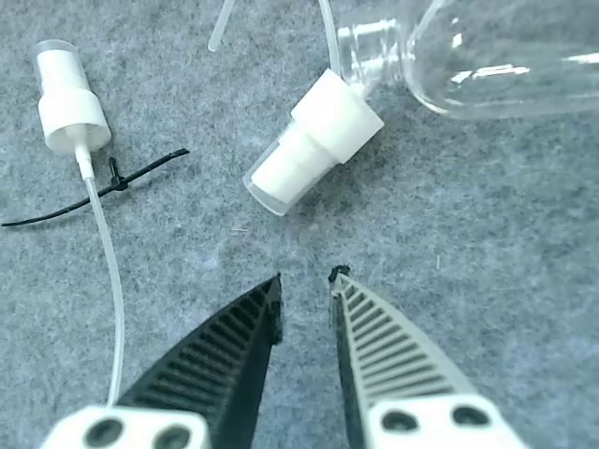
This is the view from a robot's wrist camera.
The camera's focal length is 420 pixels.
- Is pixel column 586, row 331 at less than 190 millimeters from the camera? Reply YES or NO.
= YES
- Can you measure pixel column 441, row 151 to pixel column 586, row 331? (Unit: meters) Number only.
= 0.061
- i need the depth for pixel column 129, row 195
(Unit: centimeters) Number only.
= 16.7
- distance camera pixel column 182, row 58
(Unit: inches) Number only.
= 6.1
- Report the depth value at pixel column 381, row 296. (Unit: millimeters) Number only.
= 131
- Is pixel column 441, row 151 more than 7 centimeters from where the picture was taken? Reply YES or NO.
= YES
